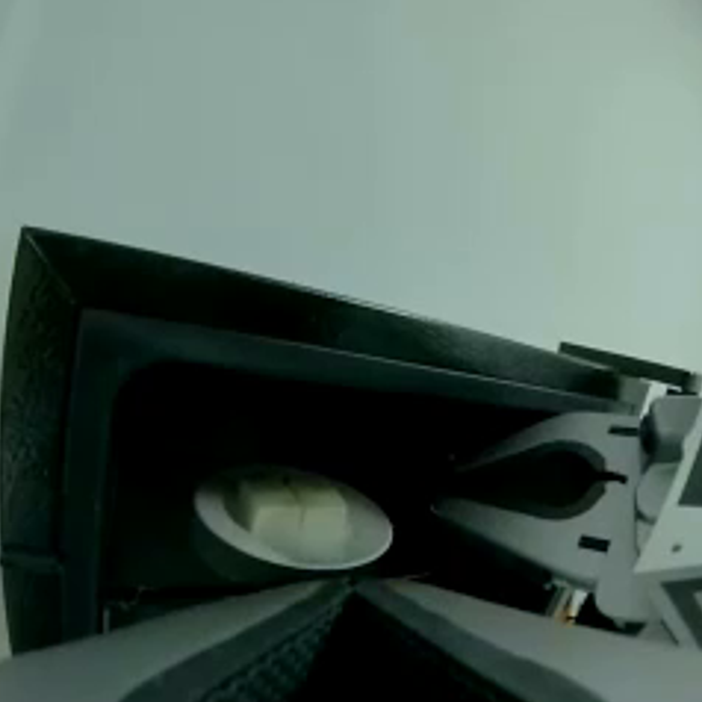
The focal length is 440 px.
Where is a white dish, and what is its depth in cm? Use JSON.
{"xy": [287, 514], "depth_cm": 29.1}
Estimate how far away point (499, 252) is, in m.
0.805
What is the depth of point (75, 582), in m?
0.132
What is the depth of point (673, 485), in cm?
13.9
